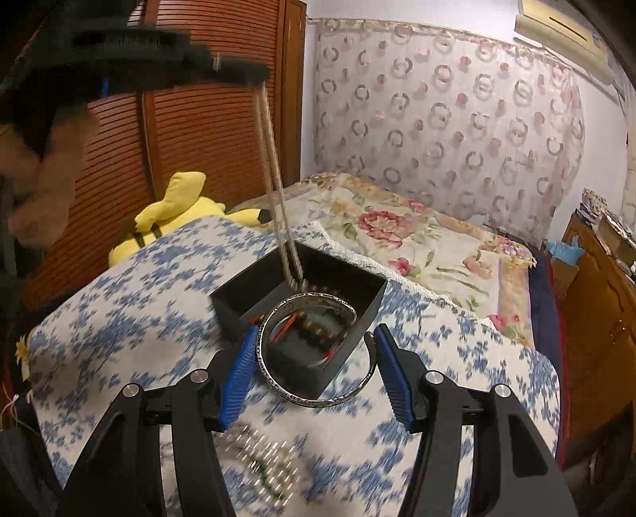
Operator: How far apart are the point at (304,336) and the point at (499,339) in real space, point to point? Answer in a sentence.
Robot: The estimated distance from the point at (499,339) to the point at (304,336) is 0.250 m.
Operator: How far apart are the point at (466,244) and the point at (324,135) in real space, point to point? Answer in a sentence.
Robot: The estimated distance from the point at (324,135) to the point at (466,244) is 1.650 m.
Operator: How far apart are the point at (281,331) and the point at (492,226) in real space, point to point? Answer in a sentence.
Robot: The estimated distance from the point at (492,226) to the point at (281,331) is 2.031 m.
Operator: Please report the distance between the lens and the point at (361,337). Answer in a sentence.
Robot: The distance between the lens and the point at (361,337) is 0.246 m.
